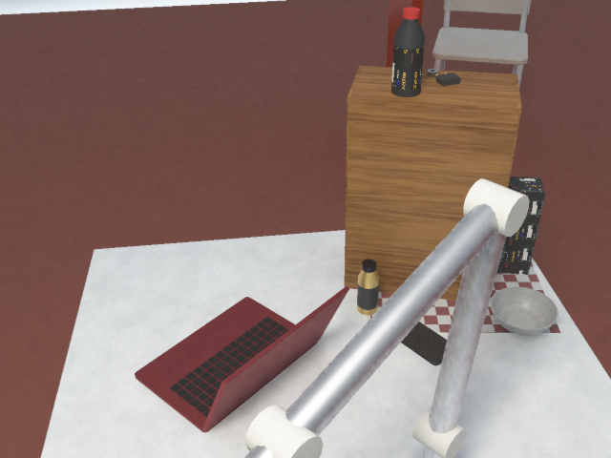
Between the box seen at (526, 235) and the bowl seen at (523, 310), the distance is 0.17 m.
Of pixel (4, 314) and the bowl seen at (523, 310), the camera is farther from pixel (4, 314).
The plug seen at (448, 79) has a depth from the camera of 1.31 m.
distance from the plug seen at (448, 79) to the bottle seen at (368, 288) is roughly 0.45 m
